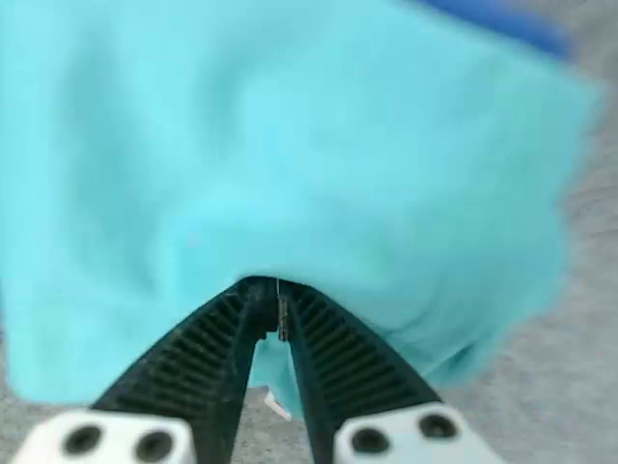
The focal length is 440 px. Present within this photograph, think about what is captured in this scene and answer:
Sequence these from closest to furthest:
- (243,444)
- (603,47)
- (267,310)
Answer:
(267,310), (603,47), (243,444)

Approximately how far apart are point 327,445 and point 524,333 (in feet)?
0.70

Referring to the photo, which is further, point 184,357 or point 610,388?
point 610,388

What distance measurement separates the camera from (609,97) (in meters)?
0.22

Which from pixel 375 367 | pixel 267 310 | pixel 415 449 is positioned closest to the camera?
pixel 415 449

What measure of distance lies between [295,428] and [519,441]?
0.473 feet

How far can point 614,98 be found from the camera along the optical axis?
220 mm

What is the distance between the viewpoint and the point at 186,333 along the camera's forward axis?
0.339ft

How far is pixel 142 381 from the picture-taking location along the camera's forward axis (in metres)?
0.09

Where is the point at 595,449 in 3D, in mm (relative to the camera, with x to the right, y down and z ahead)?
(193, 147, 288)

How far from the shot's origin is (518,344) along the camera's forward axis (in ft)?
0.84

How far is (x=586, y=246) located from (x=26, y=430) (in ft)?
1.04

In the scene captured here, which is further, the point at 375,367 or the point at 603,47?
the point at 603,47

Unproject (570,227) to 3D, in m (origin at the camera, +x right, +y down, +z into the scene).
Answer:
(0.144, 0.000, 0.238)

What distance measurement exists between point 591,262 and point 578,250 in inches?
0.47

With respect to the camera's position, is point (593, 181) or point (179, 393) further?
point (593, 181)

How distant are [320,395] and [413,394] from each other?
0.02 m

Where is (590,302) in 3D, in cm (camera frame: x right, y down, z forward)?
(16.6, 4.3, 25.4)

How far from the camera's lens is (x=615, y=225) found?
0.24 m

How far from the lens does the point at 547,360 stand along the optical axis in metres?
0.26

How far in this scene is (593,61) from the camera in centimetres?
21.3

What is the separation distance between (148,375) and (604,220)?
0.818 ft

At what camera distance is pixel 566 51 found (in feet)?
0.68
